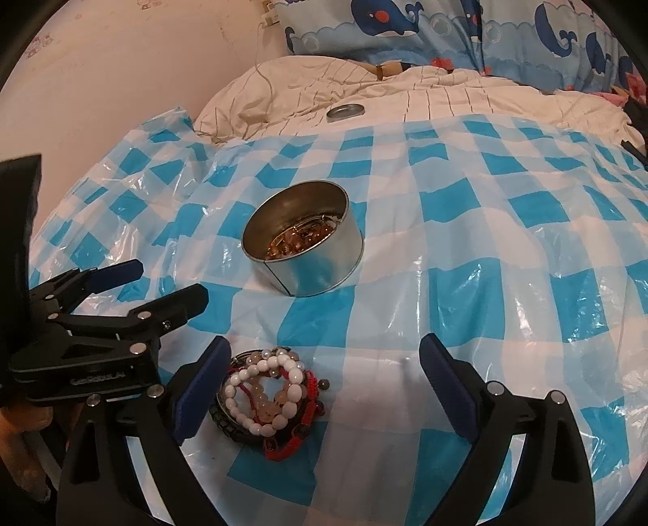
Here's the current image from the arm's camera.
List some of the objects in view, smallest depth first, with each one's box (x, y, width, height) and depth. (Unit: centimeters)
1. white bead bracelet: [223, 348, 85, 90], 11.9 cm
2. round metal lid: [326, 104, 39, 19], 54.2 cm

